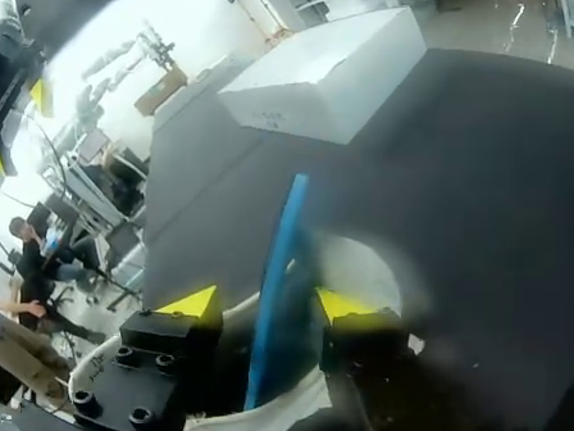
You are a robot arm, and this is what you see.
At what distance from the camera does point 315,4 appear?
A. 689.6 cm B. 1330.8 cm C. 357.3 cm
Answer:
C.
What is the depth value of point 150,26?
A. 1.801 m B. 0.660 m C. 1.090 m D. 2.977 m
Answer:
C.
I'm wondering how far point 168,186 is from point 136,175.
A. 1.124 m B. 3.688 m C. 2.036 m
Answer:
B.
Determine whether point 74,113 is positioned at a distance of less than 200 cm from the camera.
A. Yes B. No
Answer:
A.
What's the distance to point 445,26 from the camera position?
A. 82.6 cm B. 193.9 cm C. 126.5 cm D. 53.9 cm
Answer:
B.
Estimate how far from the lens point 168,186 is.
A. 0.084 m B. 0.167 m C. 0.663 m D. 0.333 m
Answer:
C.
